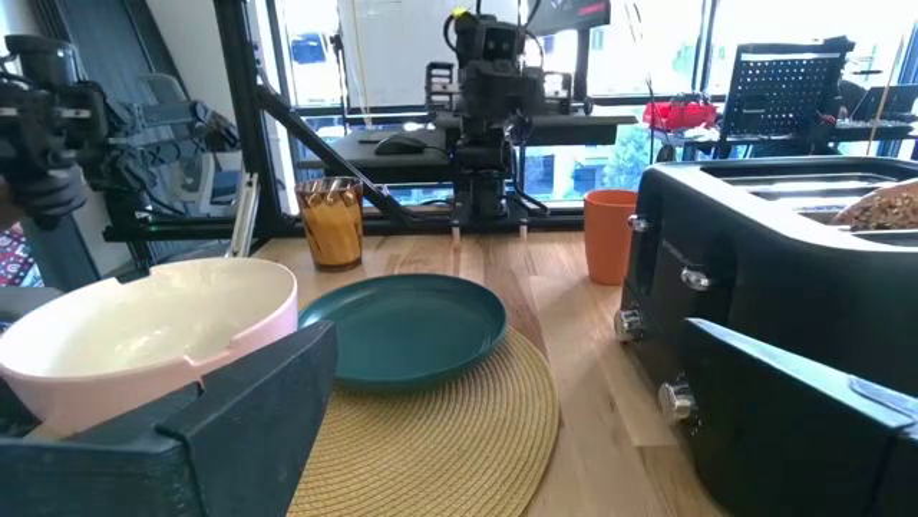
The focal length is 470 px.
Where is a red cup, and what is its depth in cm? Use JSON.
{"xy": [610, 206], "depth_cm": 51.7}
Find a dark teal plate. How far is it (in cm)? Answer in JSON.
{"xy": [419, 322], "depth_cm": 47.5}
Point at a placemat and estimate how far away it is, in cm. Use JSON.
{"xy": [438, 451], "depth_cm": 31.8}
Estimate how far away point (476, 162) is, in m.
0.72
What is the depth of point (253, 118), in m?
0.69
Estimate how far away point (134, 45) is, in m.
2.75
